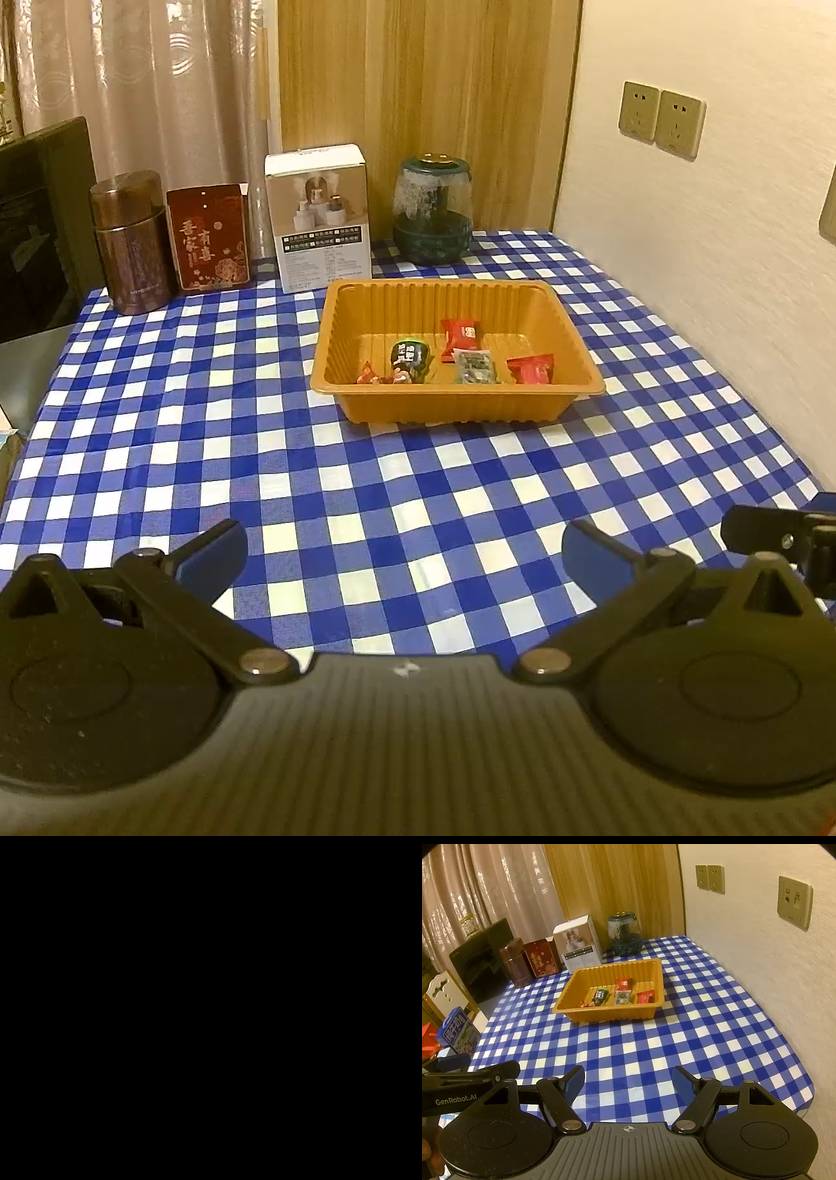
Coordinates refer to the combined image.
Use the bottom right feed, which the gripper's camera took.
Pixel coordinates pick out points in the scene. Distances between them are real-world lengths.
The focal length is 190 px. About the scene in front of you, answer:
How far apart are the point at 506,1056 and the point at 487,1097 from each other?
48.7 cm

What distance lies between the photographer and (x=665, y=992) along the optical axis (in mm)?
528

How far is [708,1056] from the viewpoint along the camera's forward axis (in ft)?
1.182

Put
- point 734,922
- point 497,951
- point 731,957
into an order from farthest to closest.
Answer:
point 497,951, point 731,957, point 734,922

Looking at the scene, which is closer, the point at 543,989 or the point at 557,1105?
the point at 557,1105

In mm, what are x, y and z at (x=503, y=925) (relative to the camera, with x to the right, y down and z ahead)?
(-732, -573, 847)

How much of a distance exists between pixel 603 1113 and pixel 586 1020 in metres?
0.252

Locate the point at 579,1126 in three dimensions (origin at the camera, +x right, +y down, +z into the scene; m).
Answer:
(-0.016, 0.034, 0.056)

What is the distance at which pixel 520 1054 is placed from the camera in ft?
1.486

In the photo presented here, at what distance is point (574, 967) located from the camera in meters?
0.697

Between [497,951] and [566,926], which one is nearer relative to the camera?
[566,926]

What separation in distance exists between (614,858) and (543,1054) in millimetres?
723

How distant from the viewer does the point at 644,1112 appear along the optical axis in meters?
0.306

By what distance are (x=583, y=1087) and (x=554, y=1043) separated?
0.538ft

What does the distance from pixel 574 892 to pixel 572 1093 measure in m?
0.768

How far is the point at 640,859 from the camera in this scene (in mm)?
546

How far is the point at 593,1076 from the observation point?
0.376 metres

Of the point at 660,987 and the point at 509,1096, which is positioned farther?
the point at 660,987

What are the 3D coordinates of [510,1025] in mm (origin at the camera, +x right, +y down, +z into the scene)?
(-388, 10, 549)

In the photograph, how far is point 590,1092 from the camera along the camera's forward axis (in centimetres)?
35.2

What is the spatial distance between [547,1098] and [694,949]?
0.752 meters

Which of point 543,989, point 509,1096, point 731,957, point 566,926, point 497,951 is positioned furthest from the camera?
point 497,951

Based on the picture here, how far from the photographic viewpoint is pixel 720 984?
0.512 m
